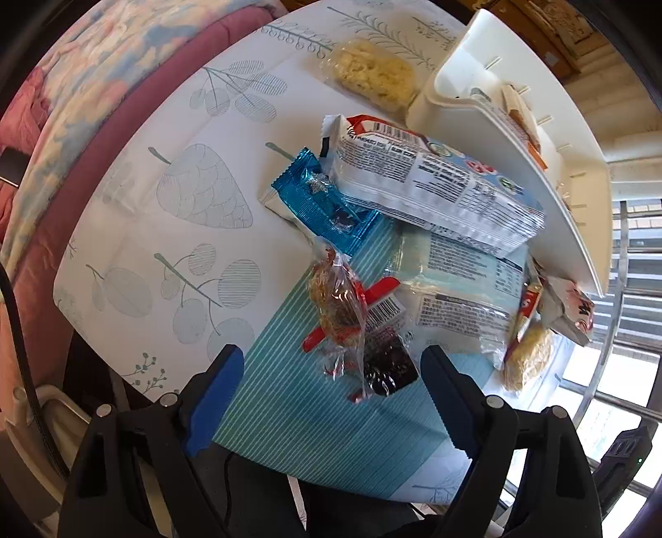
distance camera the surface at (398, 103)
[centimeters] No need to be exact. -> about 17 cm
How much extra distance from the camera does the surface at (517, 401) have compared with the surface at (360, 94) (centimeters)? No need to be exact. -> about 6 cm
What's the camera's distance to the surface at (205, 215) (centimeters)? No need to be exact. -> about 18 cm
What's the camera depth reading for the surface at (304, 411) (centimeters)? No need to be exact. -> about 18 cm
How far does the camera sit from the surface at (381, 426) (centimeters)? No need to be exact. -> about 19 cm
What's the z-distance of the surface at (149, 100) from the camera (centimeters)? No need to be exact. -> about 16 cm
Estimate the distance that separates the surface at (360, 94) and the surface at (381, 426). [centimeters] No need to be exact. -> about 29 cm
